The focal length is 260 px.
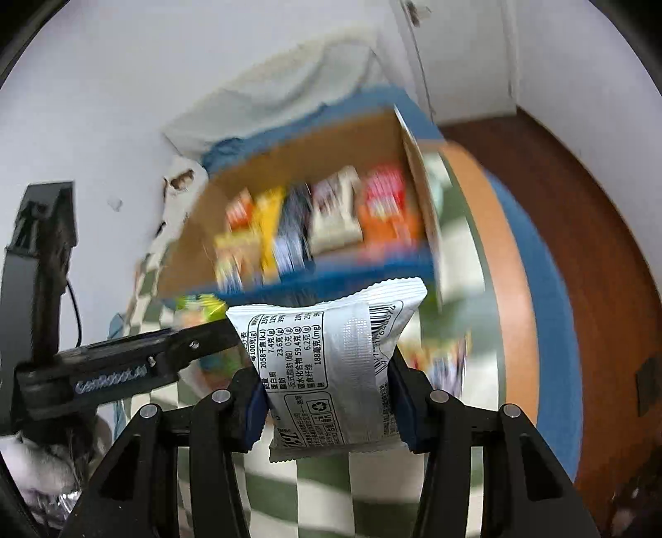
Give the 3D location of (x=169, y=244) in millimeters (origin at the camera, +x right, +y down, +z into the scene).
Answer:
(-399, -90, 539)

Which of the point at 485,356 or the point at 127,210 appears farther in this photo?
the point at 127,210

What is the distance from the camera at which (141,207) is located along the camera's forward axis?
3.598ft

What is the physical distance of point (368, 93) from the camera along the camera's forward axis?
118.2 centimetres

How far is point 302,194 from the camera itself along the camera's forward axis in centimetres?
35.8

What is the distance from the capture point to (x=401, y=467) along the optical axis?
19.5 cm

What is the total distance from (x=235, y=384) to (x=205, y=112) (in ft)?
5.829

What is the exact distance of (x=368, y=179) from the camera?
35.4 cm

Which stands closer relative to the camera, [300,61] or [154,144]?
[300,61]

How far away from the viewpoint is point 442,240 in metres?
0.259

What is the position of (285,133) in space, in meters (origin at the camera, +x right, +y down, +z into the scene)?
(-0.259, -0.850, 1.280)

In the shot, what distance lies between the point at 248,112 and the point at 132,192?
2.794ft

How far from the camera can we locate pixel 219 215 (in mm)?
399

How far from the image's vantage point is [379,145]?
1.073 ft

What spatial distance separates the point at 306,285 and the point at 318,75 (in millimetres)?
1525

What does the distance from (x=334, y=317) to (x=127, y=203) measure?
1.484 meters

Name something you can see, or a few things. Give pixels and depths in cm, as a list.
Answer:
- silver pack (331, 368): 8.5 cm

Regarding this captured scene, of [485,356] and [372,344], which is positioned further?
[485,356]
